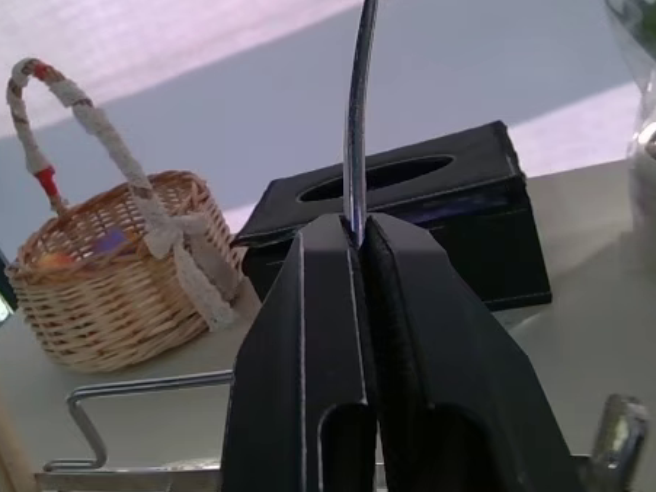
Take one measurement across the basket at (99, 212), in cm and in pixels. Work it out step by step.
Physical span ≈ 25.4 cm
Opposite edges: (35, 60), (159, 352)
Apparent span = √((159 − 35)² + (352 − 60)²) = 317 px
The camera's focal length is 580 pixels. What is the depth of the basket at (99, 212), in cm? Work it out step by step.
Distance = focal length × physical span / apparent span = 580 × 25.4 / 317 = 46.5 cm
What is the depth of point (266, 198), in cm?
46.6
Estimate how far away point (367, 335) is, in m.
0.066
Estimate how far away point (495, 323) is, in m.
0.068
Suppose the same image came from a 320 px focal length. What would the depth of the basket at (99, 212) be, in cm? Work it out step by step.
Distance = focal length × physical span / apparent span = 320 × 25.4 / 317 = 25.6 cm
